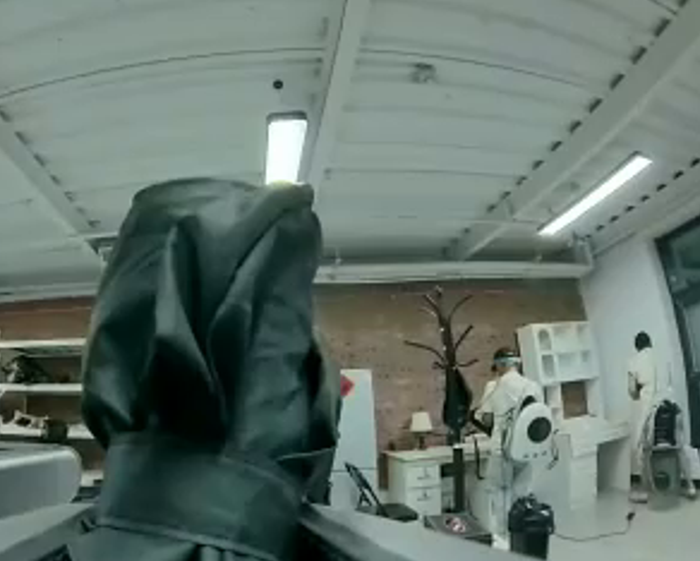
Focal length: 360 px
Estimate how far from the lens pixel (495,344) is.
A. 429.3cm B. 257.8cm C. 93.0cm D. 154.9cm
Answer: A.
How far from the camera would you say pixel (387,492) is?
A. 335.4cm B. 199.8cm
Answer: A.
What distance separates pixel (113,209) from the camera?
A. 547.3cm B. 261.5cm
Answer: B.
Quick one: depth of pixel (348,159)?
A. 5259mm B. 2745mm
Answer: B.
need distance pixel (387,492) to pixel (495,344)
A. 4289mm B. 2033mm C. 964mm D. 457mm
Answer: B.
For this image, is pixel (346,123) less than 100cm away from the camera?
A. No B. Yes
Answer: A.
